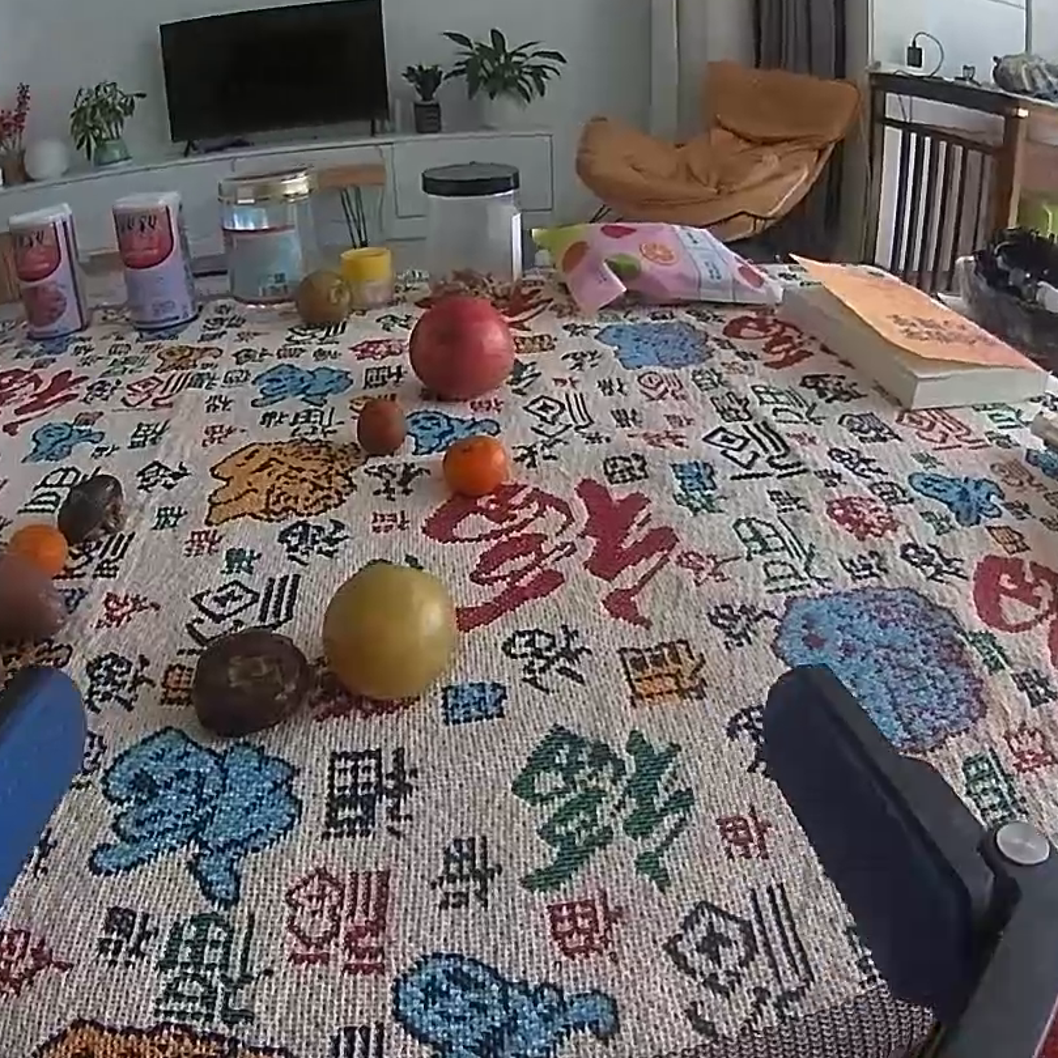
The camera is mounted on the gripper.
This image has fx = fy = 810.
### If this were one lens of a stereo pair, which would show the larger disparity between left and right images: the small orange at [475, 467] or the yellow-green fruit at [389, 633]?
the yellow-green fruit

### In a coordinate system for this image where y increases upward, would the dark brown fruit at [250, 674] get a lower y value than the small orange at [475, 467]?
yes

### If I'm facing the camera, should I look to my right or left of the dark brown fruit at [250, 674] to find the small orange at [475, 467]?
left

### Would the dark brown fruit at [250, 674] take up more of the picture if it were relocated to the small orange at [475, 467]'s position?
no

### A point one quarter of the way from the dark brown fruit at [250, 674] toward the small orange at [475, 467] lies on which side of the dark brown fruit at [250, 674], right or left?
right

